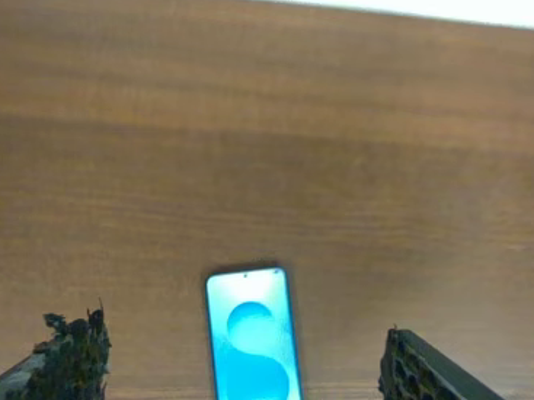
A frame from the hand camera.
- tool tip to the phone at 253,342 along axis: 24.6 cm
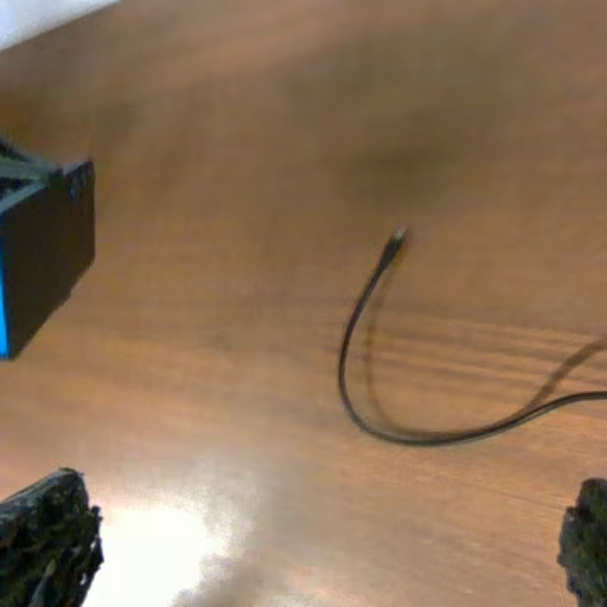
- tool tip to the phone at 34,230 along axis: 19.8 cm
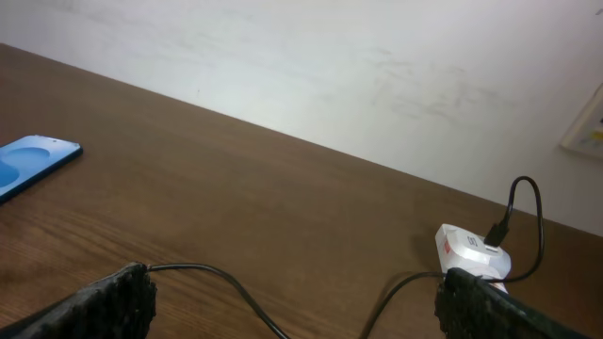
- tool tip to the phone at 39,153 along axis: 28.0 cm
